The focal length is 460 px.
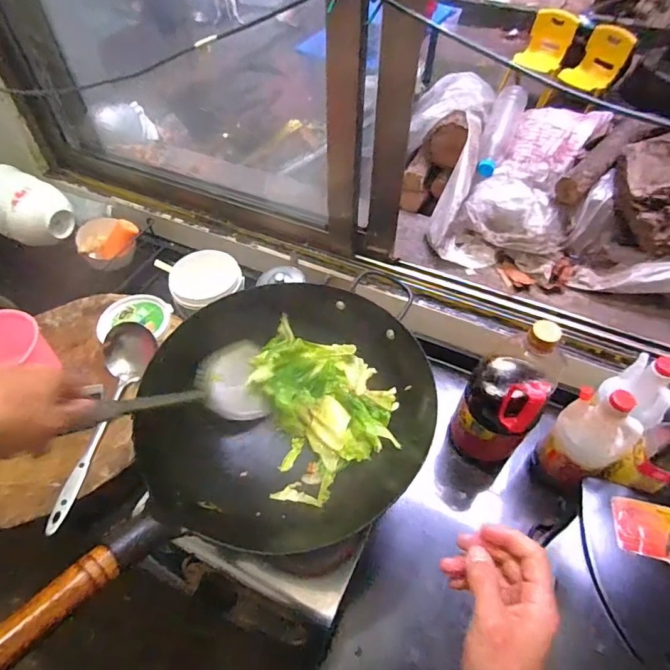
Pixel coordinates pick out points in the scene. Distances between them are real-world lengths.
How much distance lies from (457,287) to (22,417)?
0.71 meters

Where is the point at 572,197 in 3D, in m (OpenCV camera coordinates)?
(0.430, -0.248, 0.827)

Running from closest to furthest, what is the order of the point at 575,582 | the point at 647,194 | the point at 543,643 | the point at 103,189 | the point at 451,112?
1. the point at 543,643
2. the point at 575,582
3. the point at 647,194
4. the point at 451,112
5. the point at 103,189

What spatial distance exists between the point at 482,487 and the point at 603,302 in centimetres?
39.3

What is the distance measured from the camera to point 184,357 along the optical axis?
23.26 inches

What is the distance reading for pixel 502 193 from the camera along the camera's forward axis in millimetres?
844

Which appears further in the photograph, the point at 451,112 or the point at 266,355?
the point at 451,112

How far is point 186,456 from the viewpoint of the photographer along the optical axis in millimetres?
562

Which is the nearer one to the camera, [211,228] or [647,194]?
[647,194]

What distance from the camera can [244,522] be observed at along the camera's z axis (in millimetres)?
576

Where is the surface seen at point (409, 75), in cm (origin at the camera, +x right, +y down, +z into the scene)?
(10.2, -35.1, 62.0)

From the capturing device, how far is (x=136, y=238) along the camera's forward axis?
3.022ft

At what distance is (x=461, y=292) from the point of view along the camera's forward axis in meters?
0.84

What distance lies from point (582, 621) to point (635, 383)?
12.08 inches

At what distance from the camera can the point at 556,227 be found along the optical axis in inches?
32.60

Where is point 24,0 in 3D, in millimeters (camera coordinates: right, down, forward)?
(-549, -592, 809)

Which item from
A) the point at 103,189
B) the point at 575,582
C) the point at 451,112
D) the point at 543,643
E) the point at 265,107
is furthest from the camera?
the point at 265,107

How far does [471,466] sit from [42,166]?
3.733 ft

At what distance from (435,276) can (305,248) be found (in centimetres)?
24.9

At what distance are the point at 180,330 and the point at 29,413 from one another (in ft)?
0.98

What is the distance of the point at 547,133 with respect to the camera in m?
0.90

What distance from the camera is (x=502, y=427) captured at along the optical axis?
64.4 cm

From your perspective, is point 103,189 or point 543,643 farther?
point 103,189
